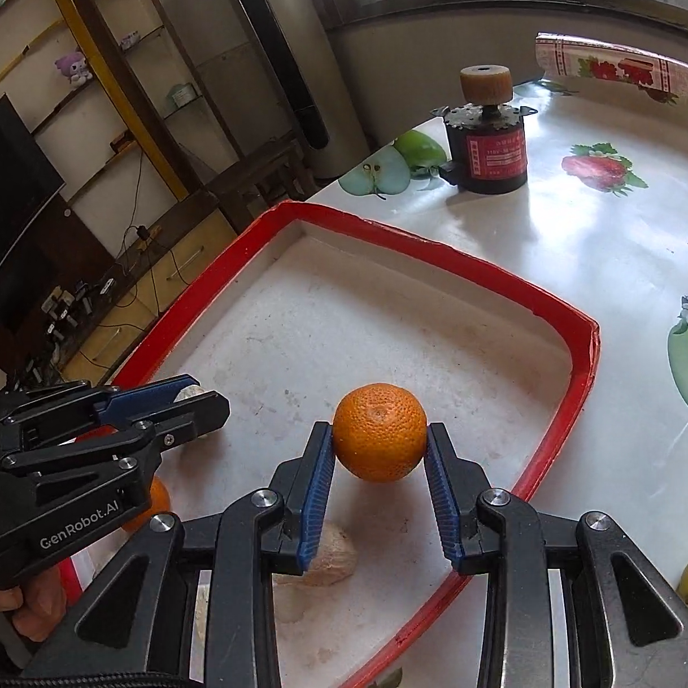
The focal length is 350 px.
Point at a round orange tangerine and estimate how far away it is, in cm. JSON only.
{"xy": [380, 431], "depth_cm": 10.8}
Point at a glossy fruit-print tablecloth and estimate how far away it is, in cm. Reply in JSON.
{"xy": [651, 248], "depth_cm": 16.2}
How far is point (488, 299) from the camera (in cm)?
15.7
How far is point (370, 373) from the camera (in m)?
0.164
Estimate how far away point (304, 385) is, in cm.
17.0
